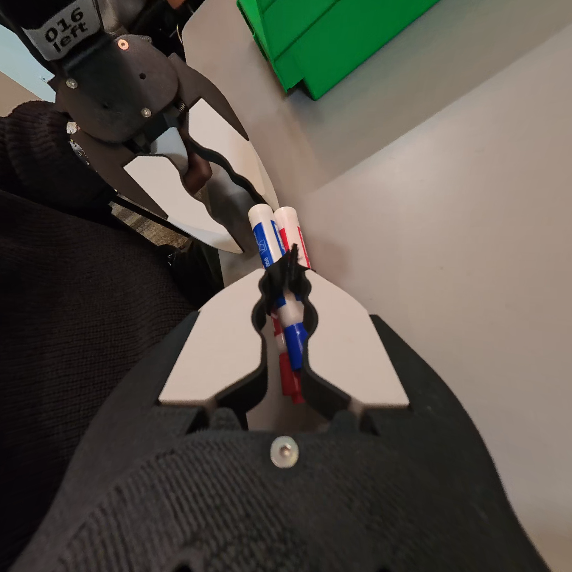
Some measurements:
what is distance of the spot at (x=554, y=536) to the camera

0.094m.

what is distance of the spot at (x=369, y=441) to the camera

0.052m.

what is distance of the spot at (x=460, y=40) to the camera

0.166m.

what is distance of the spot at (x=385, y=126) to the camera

0.178m.

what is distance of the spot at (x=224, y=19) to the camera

0.356m.

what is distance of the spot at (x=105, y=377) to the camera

0.203m.

